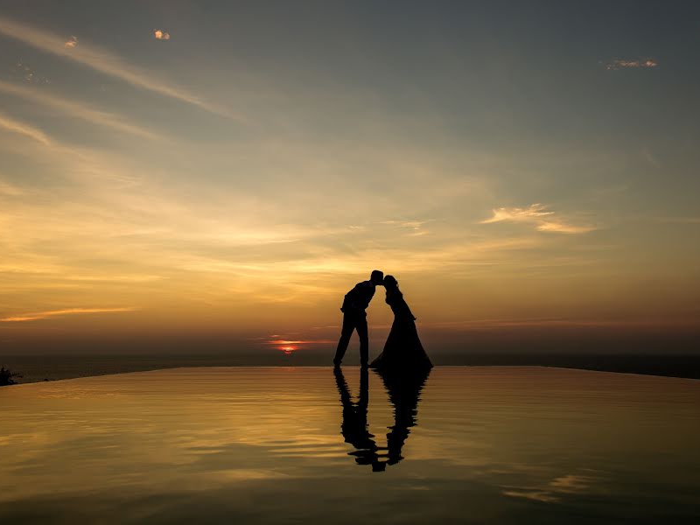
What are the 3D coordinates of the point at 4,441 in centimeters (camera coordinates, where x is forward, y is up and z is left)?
(767, -222, 427)

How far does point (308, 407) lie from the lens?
1131 centimetres

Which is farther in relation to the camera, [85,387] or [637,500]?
[85,387]

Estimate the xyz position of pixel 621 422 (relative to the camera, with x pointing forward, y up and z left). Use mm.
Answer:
(9397, -2467, -4192)

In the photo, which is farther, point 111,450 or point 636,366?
point 636,366

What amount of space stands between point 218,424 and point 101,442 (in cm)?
188

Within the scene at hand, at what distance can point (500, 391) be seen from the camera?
48.9ft

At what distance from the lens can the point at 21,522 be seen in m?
4.28

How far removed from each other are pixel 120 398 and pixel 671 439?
10.5 m

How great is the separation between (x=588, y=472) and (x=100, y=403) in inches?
380

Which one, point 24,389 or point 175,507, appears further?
point 24,389

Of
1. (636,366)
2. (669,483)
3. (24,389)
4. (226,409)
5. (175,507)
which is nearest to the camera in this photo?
(175,507)

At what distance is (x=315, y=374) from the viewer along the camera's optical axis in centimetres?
2223

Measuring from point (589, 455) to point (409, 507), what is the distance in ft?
9.89

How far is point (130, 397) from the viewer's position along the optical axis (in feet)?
44.0

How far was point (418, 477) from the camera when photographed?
5528mm

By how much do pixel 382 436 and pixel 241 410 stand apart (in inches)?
154

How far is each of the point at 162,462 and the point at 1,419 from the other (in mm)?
5038

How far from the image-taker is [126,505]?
15.4 ft

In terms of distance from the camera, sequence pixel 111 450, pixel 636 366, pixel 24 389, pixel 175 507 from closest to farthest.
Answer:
1. pixel 175 507
2. pixel 111 450
3. pixel 24 389
4. pixel 636 366

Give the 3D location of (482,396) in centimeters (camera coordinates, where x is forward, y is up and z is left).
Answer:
(1344, -296, -292)

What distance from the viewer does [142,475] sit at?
5693 millimetres

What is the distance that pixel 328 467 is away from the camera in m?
5.93
